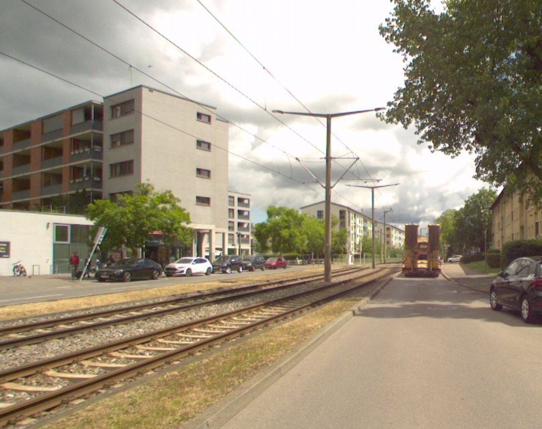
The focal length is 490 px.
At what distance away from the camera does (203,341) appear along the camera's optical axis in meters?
10.4

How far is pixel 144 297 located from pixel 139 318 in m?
5.99

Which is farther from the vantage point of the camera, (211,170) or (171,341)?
(211,170)

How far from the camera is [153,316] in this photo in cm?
1435

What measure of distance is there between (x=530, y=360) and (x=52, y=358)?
7.53 m

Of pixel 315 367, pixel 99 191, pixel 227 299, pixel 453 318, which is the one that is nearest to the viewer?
pixel 315 367

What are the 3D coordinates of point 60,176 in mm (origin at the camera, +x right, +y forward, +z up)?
(-21241, 62320, 3773)

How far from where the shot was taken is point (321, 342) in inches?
330

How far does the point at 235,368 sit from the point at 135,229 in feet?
110

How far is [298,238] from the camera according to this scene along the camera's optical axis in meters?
64.6

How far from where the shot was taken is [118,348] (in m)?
9.59

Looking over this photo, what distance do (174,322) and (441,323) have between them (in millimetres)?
6676

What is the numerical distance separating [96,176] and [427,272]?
3881cm

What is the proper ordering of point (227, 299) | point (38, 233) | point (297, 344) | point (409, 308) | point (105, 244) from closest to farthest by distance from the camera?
point (297, 344), point (409, 308), point (227, 299), point (105, 244), point (38, 233)

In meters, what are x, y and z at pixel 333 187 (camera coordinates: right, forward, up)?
(3.78, 28.58, 1.56)

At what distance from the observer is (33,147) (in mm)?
62206

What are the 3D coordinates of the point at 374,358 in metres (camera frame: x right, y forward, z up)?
(1.50, 6.91, -2.06)

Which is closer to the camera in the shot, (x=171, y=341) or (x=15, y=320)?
(x=171, y=341)

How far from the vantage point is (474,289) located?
19.4 metres

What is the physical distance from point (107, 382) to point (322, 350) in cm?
290

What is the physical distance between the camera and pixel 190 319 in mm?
13381

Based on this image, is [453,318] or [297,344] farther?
[453,318]

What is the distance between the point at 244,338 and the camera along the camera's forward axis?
9.94 meters
